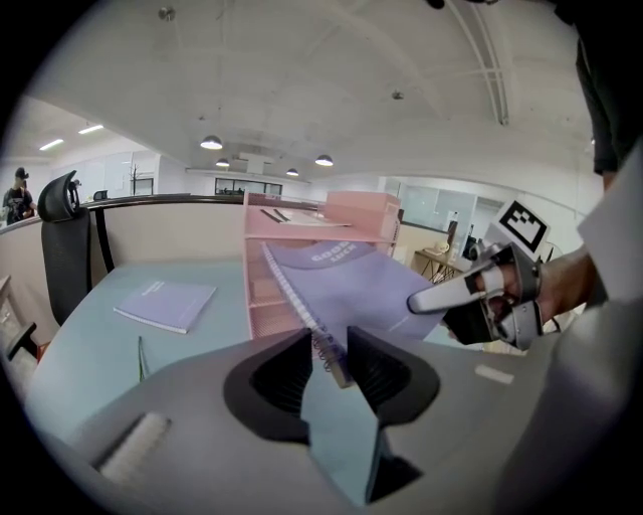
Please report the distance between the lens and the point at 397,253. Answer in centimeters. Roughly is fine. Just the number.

110

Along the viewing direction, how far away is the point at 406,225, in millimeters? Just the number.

1309

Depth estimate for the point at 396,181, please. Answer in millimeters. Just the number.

4716

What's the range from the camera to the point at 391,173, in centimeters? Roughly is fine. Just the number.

351

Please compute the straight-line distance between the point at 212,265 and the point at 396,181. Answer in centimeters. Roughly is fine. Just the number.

580

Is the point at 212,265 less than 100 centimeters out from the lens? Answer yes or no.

yes

